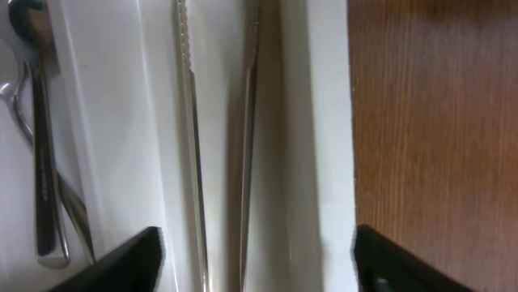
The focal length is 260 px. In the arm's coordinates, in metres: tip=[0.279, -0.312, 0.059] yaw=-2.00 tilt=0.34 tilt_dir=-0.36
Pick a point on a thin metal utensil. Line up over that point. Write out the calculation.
Thin metal utensil: at (188, 74)
Spot straight below the gripper: (261, 189)
Offset right in the image ≈ -0.042 m
Offset up in the image ≈ 0.068 m
Image right, in the arm's axes = (cos(yaw), sin(yaw)) = (cos(-2.00), sin(-2.00)) = (-0.416, -0.909)
Image up, in the arm's axes = (-sin(yaw), cos(yaw)) = (0.909, -0.416)
Move = offset right * image right + offset up * image up = -0.042 * (-0.416, -0.909) + 0.068 * (0.909, -0.416) = (0.079, 0.010) m
Goal = tip + move = (0.279, -0.312) + (0.079, 0.010) = (0.358, -0.302) m
Length of the move = sqrt(0.079^2 + 0.010^2) = 0.080 m
Lined up to begin with (within 0.02 m)? 0.080 >= 0.02, so no
